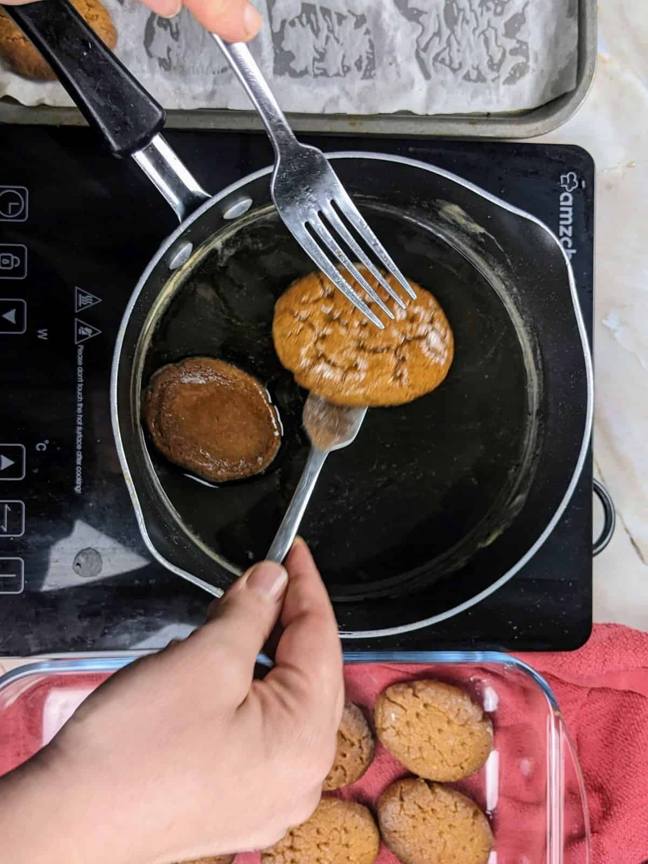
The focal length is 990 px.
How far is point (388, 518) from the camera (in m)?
0.502
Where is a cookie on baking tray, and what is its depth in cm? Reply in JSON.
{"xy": [433, 729], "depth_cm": 52.3}
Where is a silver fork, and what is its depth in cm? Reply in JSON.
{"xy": [315, 197], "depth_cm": 45.2}
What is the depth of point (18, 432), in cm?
49.1
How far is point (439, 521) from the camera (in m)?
0.505
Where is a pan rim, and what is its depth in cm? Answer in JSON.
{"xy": [470, 188], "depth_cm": 46.3}
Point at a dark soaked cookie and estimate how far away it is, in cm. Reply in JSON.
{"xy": [211, 419], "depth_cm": 48.7}
